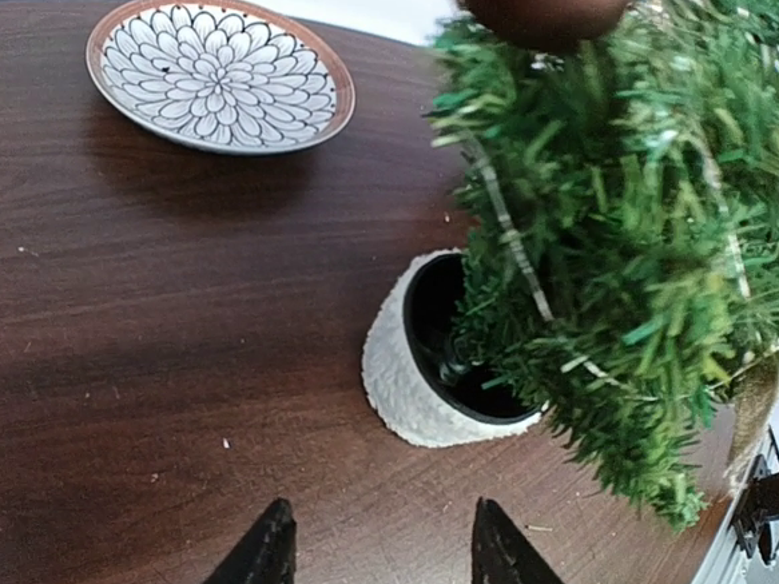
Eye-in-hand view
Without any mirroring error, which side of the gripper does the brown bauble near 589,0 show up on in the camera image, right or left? Right.
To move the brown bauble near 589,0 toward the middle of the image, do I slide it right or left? Left.
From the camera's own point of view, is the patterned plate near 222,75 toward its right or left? Left.
